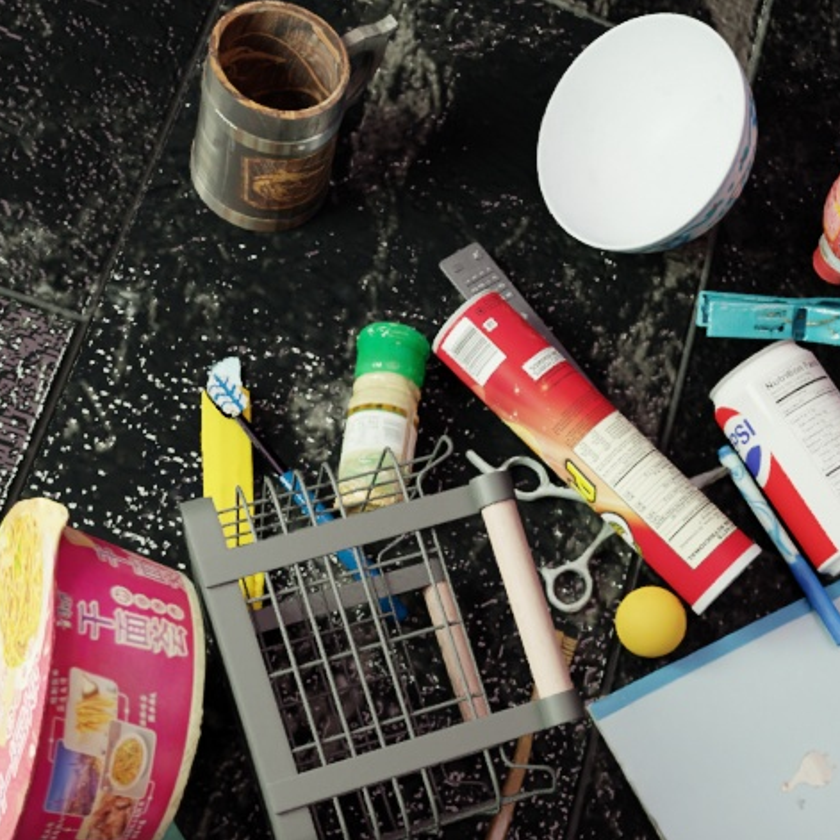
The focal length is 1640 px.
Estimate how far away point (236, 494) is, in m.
0.881
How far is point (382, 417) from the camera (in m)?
0.895
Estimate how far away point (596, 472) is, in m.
0.907
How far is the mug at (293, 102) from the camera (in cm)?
92.5
